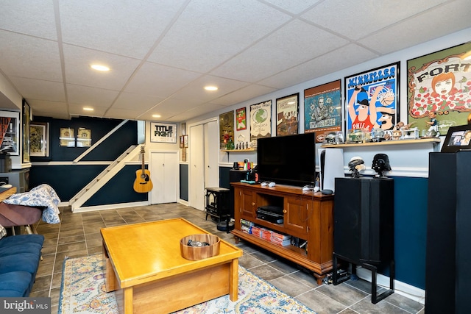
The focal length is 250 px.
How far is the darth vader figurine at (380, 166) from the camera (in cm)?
236.9
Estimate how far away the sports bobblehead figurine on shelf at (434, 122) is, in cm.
210.7
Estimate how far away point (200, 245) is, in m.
1.987
